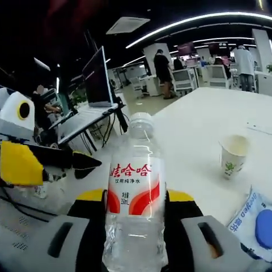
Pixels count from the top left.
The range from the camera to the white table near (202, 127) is 400 mm.
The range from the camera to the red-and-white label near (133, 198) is 78 mm.
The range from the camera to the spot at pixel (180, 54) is 2775 mm.
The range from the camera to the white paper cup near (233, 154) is 164 mm.
